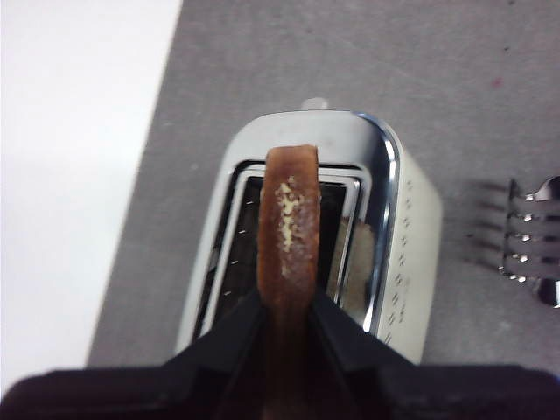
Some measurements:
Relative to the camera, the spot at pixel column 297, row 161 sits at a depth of 11 cm.
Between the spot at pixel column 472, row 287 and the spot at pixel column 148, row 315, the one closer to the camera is the spot at pixel column 472, row 287.
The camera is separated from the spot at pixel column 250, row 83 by 59 cm.
